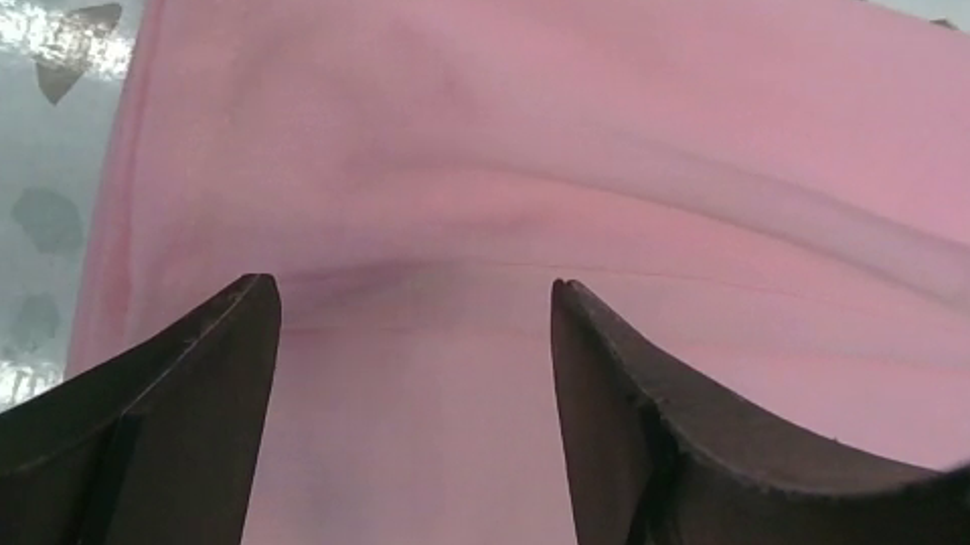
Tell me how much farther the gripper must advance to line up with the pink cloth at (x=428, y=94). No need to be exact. 0.07 m
